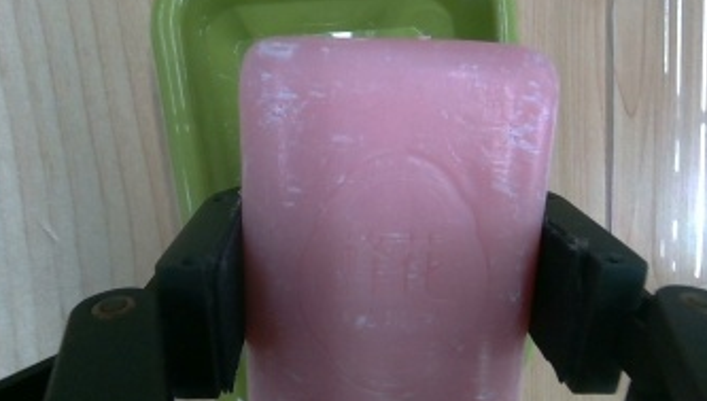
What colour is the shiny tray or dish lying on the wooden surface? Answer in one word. Green
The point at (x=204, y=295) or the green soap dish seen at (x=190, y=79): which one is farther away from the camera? The green soap dish seen at (x=190, y=79) is further away.
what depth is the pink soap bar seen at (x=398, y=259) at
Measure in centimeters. Looks like 7.2 cm.
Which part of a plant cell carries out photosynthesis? The chloroplast
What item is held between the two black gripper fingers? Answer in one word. Soap
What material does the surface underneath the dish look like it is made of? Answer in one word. Wood
